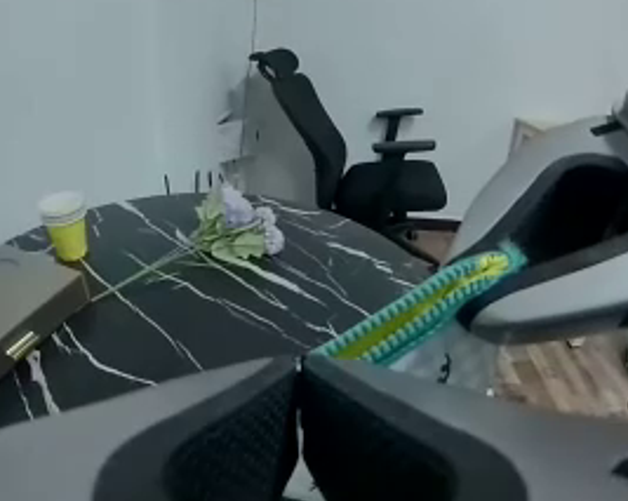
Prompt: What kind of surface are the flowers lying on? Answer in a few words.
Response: A black marble-patterned tabletop with white veins

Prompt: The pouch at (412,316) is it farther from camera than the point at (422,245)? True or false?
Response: false

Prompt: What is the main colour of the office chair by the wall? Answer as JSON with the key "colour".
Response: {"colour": "black"}

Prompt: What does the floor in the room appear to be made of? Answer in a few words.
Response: Wood or wood-look planks

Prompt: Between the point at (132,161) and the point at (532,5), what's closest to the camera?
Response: the point at (132,161)

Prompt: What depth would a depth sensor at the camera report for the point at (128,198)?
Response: roughly 100.1 cm

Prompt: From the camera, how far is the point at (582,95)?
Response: roughly 171.5 cm

